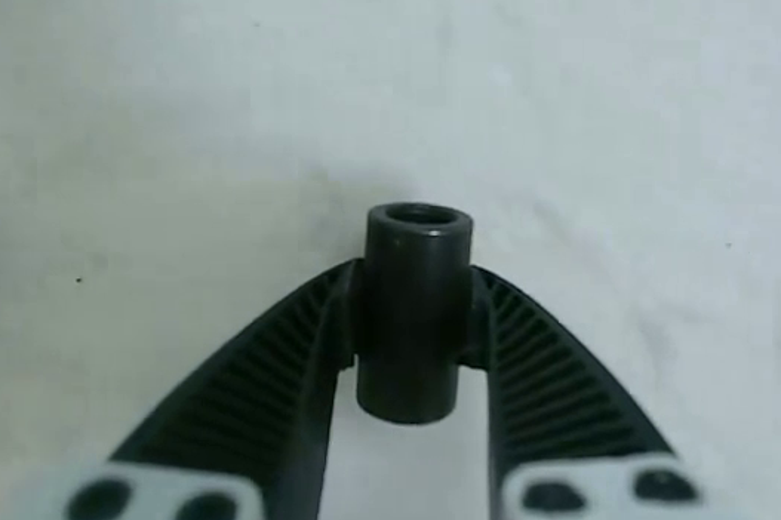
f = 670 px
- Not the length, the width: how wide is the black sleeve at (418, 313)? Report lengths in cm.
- 1.9cm
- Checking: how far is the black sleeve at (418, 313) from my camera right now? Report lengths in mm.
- 118mm
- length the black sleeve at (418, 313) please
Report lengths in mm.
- 41mm
